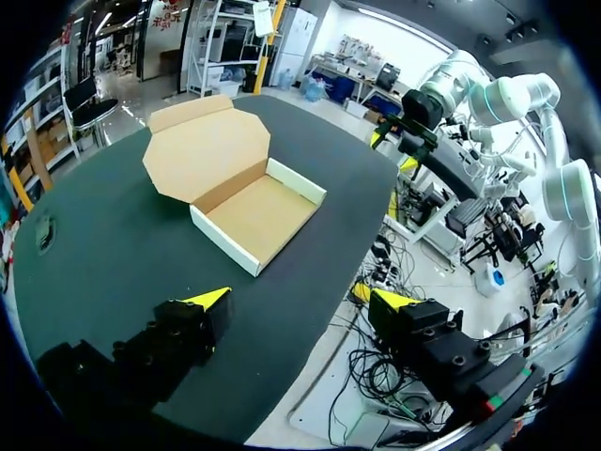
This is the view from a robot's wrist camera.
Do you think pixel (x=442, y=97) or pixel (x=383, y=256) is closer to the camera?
pixel (x=442, y=97)

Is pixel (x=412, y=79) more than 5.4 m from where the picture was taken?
no

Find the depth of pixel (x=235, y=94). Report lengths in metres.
2.59

